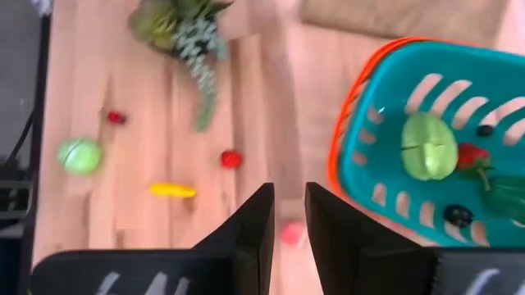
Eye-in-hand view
### Still short of the green stem @ column 480, row 170 after the jaws advance 260 mm straight ahead? Yes or no?
No.

### In which direction and by how much should the end effector translate sideways to align with the green stem @ column 480, row 170, in millimetres?
Right 203 mm.

